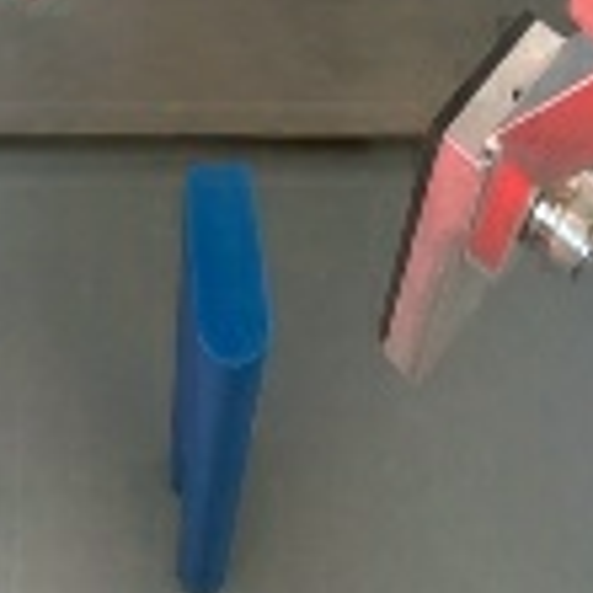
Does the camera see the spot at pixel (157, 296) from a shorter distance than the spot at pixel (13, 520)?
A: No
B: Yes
A
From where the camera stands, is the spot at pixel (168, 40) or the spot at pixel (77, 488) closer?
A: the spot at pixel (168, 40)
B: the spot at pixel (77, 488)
B
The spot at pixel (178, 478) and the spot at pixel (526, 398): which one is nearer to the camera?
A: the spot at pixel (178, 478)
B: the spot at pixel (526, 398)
A
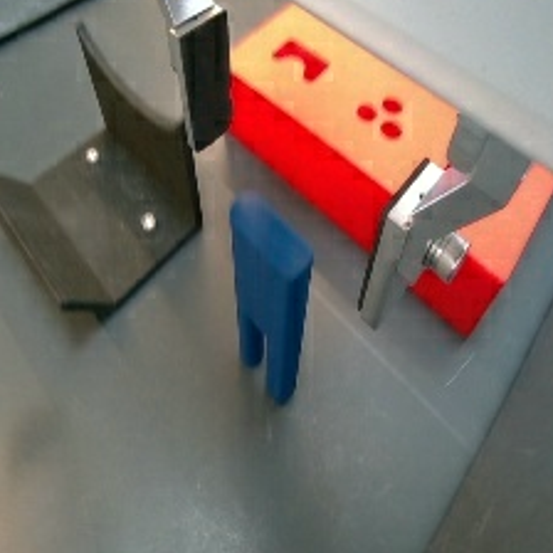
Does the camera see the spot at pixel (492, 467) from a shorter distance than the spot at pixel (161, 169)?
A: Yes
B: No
A
